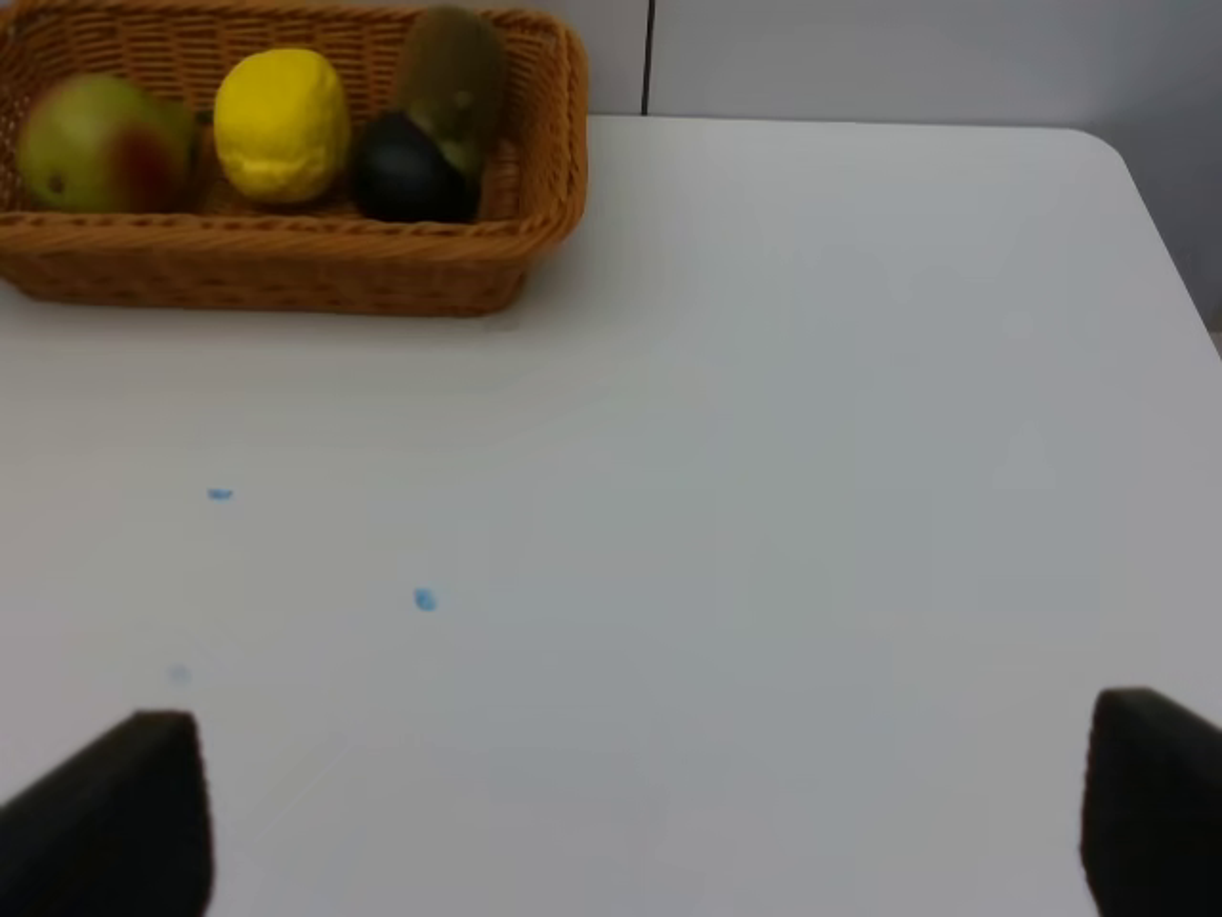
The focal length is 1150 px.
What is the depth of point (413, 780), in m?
0.392
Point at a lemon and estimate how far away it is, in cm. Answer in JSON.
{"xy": [281, 125], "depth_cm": 53.7}
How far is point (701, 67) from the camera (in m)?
0.646
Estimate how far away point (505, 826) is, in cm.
38.2
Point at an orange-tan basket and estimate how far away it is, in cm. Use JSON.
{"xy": [226, 253], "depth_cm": 48.5}
